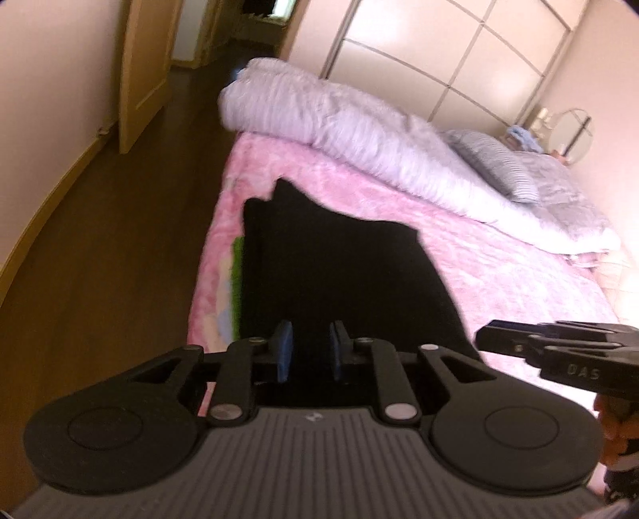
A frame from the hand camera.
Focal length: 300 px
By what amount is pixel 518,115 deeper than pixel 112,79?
~86 centimeters
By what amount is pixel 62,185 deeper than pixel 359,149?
~25 centimeters
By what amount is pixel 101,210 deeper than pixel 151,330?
~21 centimeters
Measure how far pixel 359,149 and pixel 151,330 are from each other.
~83 centimeters
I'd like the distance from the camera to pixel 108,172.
~121 centimeters
